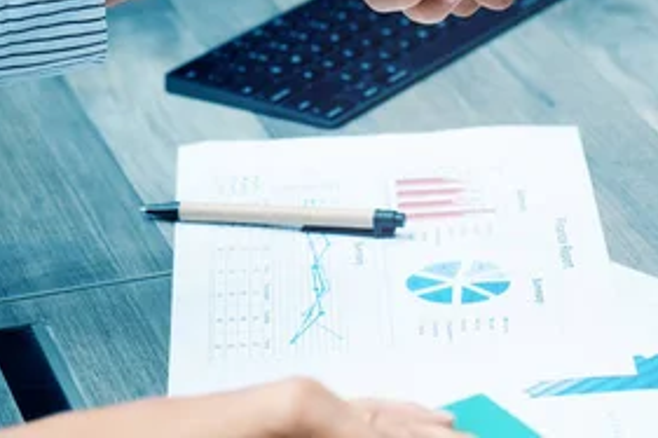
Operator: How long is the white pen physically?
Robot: 13 cm
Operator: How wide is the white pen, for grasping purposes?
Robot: 1 cm
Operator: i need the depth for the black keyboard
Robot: 167 cm
